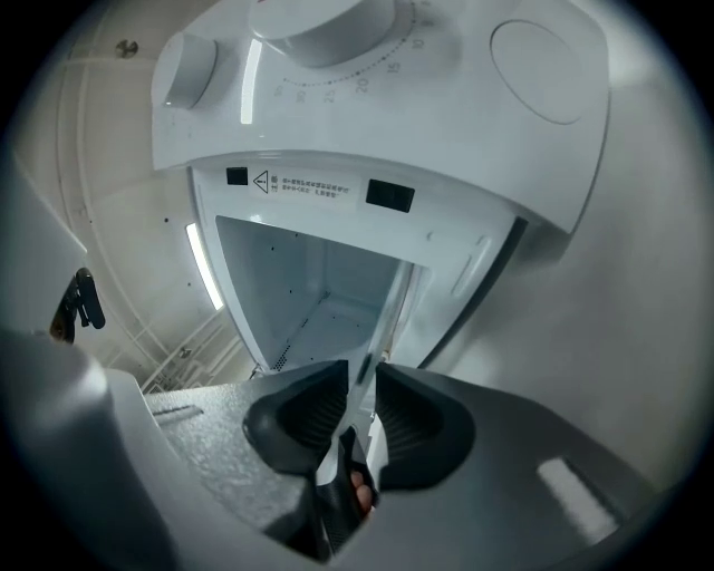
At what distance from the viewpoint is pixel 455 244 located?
0.269ft

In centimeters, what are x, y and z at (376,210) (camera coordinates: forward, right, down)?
(8.3, 0.8, -3.6)

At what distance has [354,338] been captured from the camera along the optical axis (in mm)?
386

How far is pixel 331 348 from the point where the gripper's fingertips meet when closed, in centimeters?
27.2

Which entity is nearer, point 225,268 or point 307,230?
point 307,230

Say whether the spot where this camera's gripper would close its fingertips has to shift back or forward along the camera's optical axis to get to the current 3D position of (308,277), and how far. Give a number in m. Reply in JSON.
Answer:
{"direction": "forward", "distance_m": 0.277}

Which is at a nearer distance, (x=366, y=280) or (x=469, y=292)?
(x=469, y=292)

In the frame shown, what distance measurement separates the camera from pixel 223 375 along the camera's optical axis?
2.165m

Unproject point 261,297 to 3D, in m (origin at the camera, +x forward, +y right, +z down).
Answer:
(0.227, -0.145, 0.024)

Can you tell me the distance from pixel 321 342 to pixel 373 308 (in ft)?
0.548

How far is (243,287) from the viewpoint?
7.22 inches

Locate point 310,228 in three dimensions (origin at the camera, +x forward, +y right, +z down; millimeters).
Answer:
(99, -31, -32)

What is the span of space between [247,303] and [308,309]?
0.209 metres

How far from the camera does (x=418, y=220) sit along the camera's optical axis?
0.080 m

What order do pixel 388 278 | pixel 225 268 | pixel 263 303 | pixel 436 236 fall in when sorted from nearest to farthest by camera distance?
pixel 436 236, pixel 225 268, pixel 263 303, pixel 388 278

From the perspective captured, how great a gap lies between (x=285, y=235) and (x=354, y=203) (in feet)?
0.663

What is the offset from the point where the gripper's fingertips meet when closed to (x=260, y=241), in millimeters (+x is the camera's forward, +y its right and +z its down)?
(88, -121, -103)

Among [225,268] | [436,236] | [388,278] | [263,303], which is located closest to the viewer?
[436,236]

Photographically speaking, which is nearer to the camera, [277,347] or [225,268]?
[225,268]

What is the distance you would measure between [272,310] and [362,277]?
0.231 m

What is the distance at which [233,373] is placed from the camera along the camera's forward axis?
89.03 inches

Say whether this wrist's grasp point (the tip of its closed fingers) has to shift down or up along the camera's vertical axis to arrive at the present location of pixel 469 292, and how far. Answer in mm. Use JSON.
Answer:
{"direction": "up", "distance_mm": 46}

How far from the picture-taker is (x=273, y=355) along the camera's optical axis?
0.930 ft

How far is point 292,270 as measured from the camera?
305 mm

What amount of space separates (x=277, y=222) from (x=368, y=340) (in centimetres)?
34.7

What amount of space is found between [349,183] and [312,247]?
0.974 feet

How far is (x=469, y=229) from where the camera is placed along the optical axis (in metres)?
0.075
